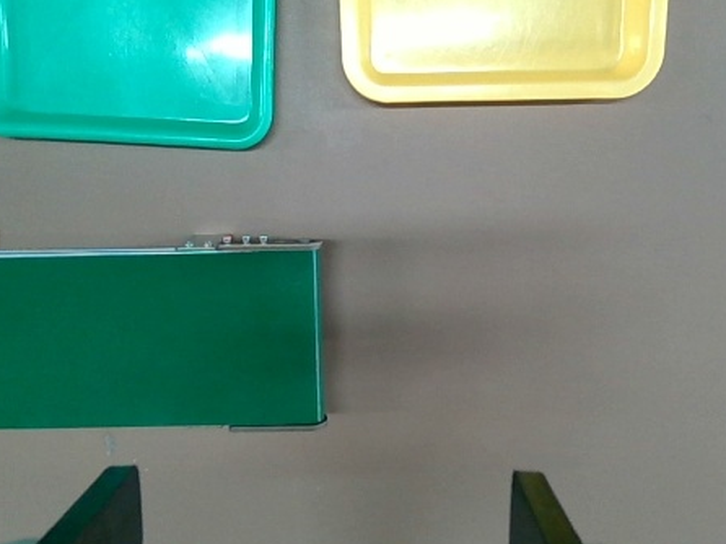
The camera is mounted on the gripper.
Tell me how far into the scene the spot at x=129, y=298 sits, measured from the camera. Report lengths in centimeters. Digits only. 51.1
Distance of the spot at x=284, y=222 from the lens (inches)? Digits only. 22.3
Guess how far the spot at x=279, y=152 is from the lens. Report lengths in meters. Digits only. 0.552
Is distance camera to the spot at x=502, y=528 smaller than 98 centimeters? yep
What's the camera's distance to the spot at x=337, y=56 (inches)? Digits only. 21.0
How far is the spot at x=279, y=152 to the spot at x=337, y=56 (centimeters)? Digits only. 9.6
